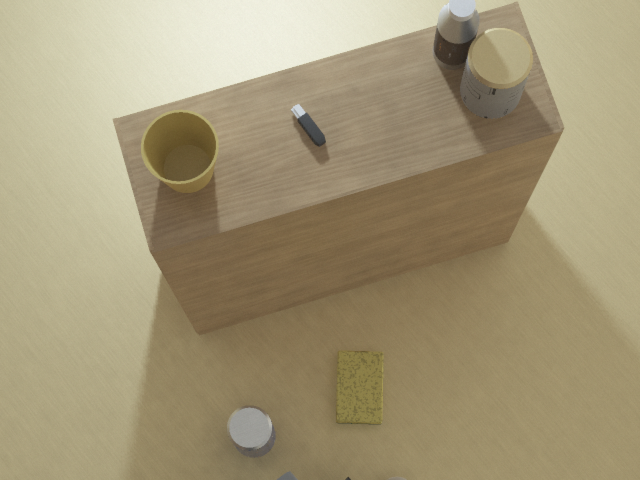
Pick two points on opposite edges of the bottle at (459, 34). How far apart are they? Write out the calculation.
Actual span ≈ 4.5 cm
Opposite edges: (436, 30), (475, 37)
Span in pixels = √((475 - 436)² + (37 - 30)²) = 40 px
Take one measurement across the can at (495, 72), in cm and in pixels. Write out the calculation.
Actual span ≈ 7.1 cm
Opposite edges: (465, 65), (526, 81)
Span in pixels = √((526 - 465)² + (81 - 65)²) = 63 px
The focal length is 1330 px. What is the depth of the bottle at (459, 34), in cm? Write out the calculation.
Depth = focal length × actual span / span in pixels = 1330 × 4.5 / 40 = 149.6 cm
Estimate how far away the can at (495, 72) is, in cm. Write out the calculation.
Depth = focal length × actual span / span in pixels = 1330 × 7.1 / 63 = 149.9 cm
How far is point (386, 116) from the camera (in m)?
1.61
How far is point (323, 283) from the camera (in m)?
2.01
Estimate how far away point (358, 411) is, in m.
2.04
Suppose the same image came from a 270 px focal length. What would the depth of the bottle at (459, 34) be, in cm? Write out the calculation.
Depth = focal length × actual span / span in pixels = 270 × 4.5 / 40 = 30.4 cm
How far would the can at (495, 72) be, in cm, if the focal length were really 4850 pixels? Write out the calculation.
Depth = focal length × actual span / span in pixels = 4850 × 7.1 / 63 = 546.6 cm
